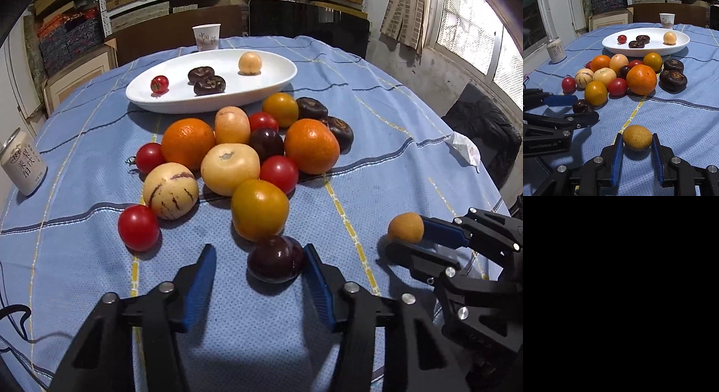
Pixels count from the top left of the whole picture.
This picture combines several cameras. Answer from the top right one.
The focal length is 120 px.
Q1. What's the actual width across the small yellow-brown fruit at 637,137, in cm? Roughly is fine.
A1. 3 centimeters

